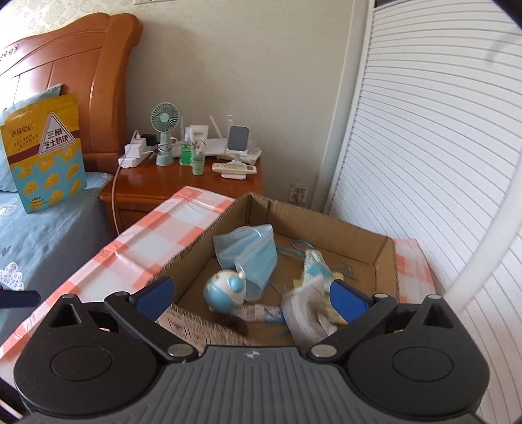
**Moving the box located at (367,252) toward the blue-and-white round toy: is that a move to the left or to the right in this view?
1: right 2: left**
2

**I need to know whether the blue-and-white round toy is too wide for fingers that open to 10 cm. Is it?
1: No 2: Yes**
1

**The blue-and-white round toy is the goal; which way does the box located at (367,252) move relative to the camera: farther or closer?
1: farther 2: closer**
2

